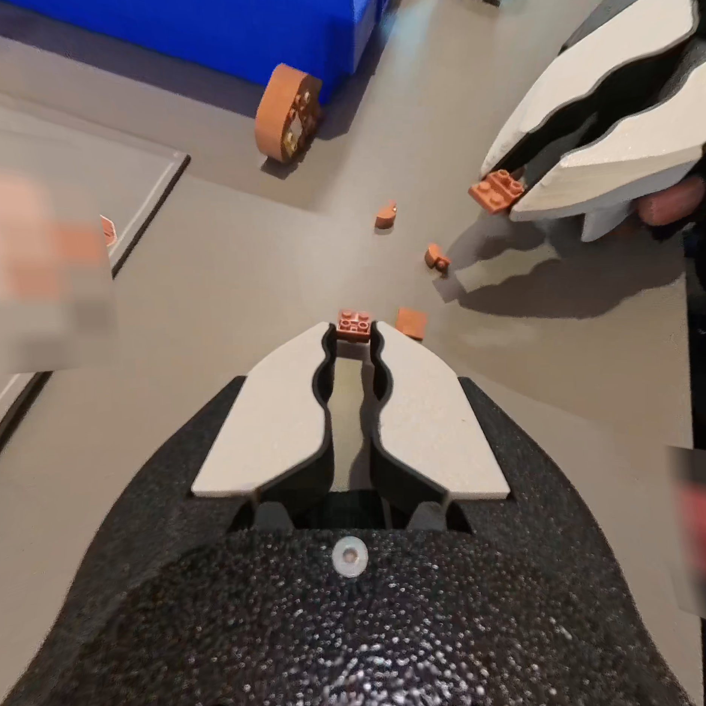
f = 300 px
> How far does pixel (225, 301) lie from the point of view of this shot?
159 millimetres
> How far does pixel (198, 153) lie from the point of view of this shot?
185 millimetres
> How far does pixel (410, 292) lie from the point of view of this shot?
173 millimetres
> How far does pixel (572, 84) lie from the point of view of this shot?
116 millimetres
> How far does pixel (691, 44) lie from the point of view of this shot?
121 millimetres
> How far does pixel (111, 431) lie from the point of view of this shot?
134 millimetres
